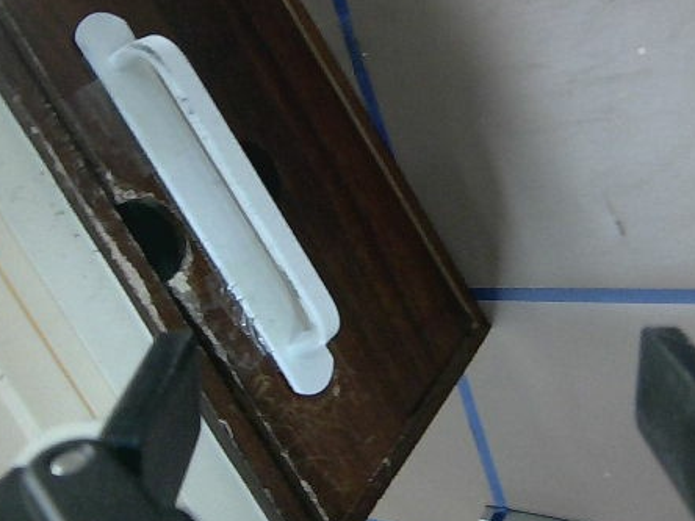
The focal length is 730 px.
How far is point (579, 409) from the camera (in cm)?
48.1
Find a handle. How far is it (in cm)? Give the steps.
Pixel: (166, 107)
Edges: (108, 14), (331, 373)
Apparent span = √((331 − 108)² + (373 − 14)²) = 423 px
Actual span ≈ 20.2 cm
Depth = focal length × actual span ÷ apparent span = 730 × 20.2 ÷ 423 = 34.9 cm
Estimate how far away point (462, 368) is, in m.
0.448
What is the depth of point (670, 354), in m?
0.131
